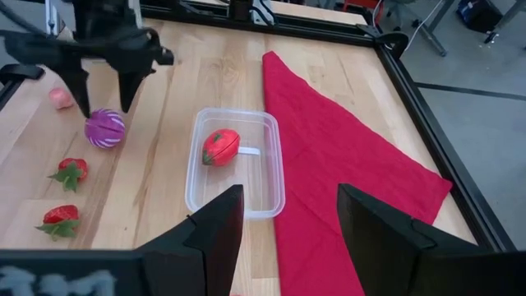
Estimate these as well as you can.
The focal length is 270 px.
(1) How far do the fingertips need to slide left or right to match up with the red cloth near 337,153 (centimetres)? Roughly is fine. Use signs: + is right.
Solution: +11
(2) How far does the purple-and-white striped ball near 104,128 sit from the gripper fingertips (centimetres)? Roughly is fine.
Solution: 35
(3) How far laterally do the gripper fingers have to travel to be aligned with the red fruit near 222,142 (centimetres)? Roughly is fine. Count right as positive.
Solution: -7
(4) How far forward until the jaws are level with the red cloth near 337,153 (centimetres)? Roughly is fine.
Solution: 33
(5) Teleop check — nudging the hand 20 centimeters forward, would it still be short of the red fruit near 222,142? Return a boolean.
Solution: True
